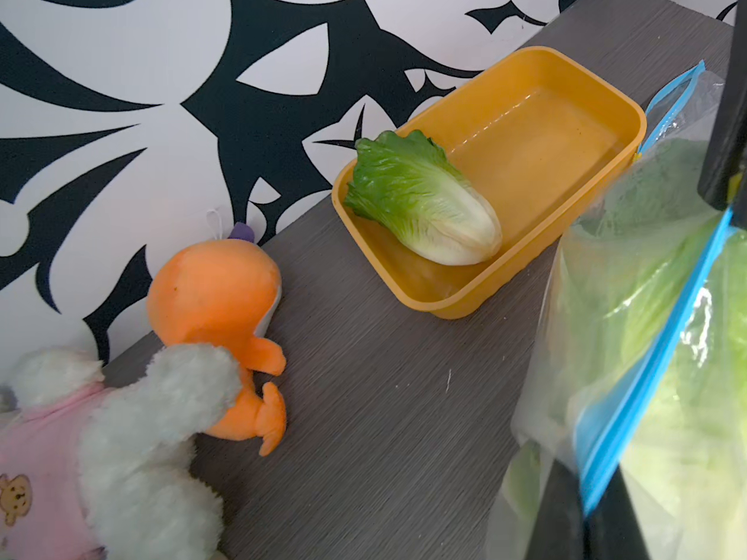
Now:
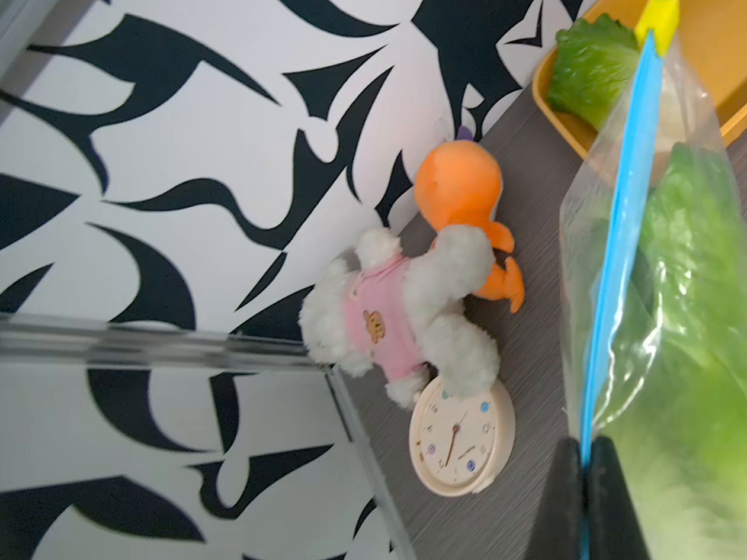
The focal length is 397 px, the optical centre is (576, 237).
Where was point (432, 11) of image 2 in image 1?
[213, 98]
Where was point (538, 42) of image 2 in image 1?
[357, 146]
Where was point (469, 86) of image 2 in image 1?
[260, 181]
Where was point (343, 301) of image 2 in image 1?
out of view
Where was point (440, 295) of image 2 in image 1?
[144, 440]
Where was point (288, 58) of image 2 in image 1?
out of view
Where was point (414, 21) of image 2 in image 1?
[185, 104]
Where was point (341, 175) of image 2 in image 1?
[27, 274]
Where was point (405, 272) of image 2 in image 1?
[94, 410]
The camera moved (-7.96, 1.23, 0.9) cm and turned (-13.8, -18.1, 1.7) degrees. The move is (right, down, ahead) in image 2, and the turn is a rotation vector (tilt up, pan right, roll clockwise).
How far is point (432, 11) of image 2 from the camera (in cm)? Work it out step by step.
Match in image 1: (213, 98)
Lens distortion: small, but non-square pixels can throw off triangulation
Depth ≈ 48.2 cm
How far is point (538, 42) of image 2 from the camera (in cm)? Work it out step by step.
Match in image 1: (357, 146)
Lens distortion: small, but non-square pixels can throw off triangulation
Depth ≈ 59.3 cm
